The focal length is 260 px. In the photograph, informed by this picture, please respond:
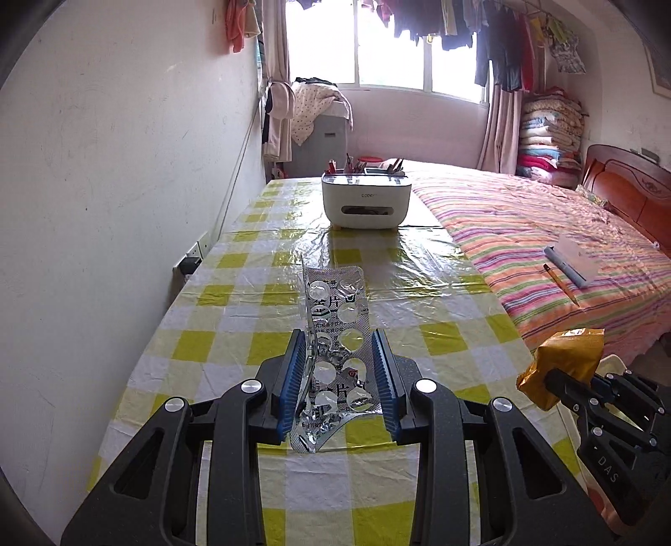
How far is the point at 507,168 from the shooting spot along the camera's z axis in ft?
7.142

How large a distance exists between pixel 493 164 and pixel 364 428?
9.979 feet

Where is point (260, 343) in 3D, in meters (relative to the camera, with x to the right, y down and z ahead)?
(-0.100, 0.087, 0.318)

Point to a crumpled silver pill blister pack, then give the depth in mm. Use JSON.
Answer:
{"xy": [336, 345], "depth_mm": 118}

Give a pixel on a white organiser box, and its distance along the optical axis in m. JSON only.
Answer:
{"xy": [366, 202], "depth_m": 0.534}

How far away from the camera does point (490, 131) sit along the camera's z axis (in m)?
2.153

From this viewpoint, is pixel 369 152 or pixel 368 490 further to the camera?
pixel 369 152

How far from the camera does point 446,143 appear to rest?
239.6 centimetres

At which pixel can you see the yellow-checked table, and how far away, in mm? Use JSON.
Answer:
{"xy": [235, 336], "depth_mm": 325}

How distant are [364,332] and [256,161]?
157.1cm

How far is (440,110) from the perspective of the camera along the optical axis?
2204 mm

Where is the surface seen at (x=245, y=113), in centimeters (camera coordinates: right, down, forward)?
(-49.7, -87.7, 113.7)

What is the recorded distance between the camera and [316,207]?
729mm

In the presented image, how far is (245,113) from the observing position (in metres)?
1.148

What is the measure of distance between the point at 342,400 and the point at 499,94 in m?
3.150

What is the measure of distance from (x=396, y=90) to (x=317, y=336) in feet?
9.347

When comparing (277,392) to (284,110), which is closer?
(277,392)

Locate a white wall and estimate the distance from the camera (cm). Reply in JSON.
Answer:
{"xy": [126, 168], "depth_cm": 42.0}

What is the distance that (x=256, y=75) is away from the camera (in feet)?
3.937

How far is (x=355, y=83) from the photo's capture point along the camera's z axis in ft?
6.829

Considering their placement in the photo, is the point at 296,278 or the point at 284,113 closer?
the point at 296,278

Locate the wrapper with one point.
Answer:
(562, 361)
